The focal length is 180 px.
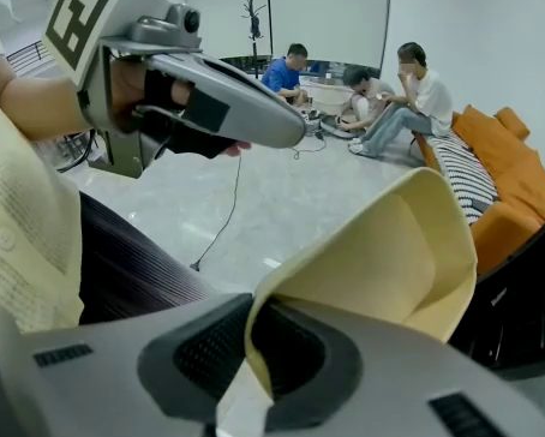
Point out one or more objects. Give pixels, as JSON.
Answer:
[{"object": "container", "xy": [391, 257]}]

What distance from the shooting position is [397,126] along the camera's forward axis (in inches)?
48.14

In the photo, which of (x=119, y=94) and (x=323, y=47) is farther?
(x=323, y=47)

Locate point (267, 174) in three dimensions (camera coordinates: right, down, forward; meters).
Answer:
(-0.039, -0.345, 1.396)

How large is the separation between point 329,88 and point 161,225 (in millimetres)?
2501

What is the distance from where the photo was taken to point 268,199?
3.993 ft

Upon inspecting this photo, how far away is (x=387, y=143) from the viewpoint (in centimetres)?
137.7

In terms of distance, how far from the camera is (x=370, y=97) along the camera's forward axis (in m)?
1.396

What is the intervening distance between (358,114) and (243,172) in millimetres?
1342

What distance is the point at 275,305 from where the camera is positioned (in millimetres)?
94

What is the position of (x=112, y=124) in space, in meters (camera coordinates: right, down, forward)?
(-0.097, -0.057, 0.077)

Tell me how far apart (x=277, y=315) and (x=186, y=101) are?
0.440ft

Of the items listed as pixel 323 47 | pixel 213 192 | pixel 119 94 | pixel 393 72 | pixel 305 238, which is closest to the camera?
pixel 119 94

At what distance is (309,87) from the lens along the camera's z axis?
206.1 cm

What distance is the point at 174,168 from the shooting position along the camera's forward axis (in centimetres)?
148.3

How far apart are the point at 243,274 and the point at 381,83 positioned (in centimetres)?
190.7

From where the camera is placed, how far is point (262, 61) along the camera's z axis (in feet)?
8.017

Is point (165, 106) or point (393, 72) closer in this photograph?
point (165, 106)
